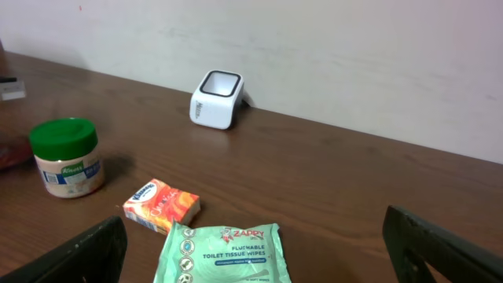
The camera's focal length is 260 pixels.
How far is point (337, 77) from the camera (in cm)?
54.7
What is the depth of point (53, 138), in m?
0.28
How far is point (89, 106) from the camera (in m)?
0.54
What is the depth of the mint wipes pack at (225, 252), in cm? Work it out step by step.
Real span ≈ 11.8 cm
Endpoints: (161, 252), (282, 252)
Apparent span = 282 - 161 = 121 px
Depth = focal length · real span / apparent span = 260 · 11.8 / 121 = 25.4 cm
